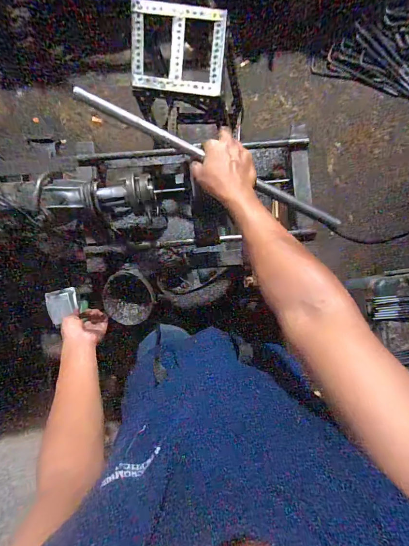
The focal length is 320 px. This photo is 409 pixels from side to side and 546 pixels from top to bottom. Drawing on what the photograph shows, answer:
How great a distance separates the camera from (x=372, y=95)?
5.034 ft

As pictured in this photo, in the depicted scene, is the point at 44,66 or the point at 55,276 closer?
the point at 55,276

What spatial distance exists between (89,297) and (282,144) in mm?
589

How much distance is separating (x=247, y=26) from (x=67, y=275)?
1301 millimetres

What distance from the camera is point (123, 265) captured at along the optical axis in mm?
766

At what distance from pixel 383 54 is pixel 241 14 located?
2.275 ft

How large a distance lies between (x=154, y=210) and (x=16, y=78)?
4.055ft

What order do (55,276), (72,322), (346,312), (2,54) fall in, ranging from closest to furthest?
(346,312) → (72,322) → (55,276) → (2,54)

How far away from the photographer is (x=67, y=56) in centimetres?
148.4

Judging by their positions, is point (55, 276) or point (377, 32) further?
point (377, 32)

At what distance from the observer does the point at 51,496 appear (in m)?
0.362

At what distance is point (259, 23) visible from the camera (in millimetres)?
1379

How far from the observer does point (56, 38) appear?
144.2 centimetres

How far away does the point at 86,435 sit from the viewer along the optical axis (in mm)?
436

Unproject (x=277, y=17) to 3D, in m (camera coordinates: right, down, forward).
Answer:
(0.303, -1.046, 1.365)

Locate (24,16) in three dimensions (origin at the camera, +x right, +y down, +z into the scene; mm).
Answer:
(-738, -1049, 1387)

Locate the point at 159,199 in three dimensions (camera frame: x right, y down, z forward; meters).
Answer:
(-0.102, -0.167, 0.742)

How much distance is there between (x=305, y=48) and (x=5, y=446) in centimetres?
201.5

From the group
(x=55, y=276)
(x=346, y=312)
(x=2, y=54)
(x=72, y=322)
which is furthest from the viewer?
(x=2, y=54)

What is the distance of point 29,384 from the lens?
87.9 centimetres

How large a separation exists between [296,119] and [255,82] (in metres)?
0.254

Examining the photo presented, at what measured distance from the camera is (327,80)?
150.5 cm

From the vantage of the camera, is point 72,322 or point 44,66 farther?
point 44,66
